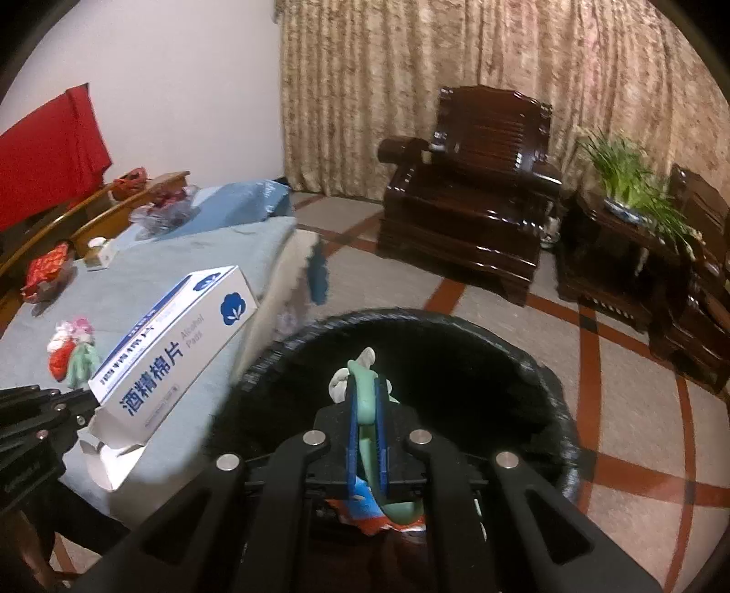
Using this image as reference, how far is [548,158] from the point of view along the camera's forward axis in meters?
1.270

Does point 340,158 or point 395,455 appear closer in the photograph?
point 395,455

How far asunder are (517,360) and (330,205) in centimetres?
216.2

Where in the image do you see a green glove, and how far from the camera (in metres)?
(365,400), 0.104 metres

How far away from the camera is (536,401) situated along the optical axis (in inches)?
9.33

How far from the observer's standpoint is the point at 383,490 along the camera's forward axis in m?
0.067

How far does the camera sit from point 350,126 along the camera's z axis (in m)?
1.924

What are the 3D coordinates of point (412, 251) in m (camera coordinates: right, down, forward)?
(0.262, -0.330, 1.515)

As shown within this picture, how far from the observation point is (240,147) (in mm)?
1942

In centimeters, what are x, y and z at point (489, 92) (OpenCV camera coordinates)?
(74.7, -131.5, 117.9)

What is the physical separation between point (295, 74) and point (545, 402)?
2.834 m

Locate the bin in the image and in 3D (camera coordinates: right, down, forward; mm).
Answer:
[411,347], at (55, 44, 332)

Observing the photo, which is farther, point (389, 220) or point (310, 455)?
point (389, 220)

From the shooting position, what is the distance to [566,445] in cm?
18.7

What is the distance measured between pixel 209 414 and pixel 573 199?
6.212ft

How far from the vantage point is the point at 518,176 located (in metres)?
1.294

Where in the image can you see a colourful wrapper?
[365,506]

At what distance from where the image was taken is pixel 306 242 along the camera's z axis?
0.597 metres

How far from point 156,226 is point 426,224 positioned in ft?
3.601

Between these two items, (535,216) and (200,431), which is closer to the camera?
(200,431)
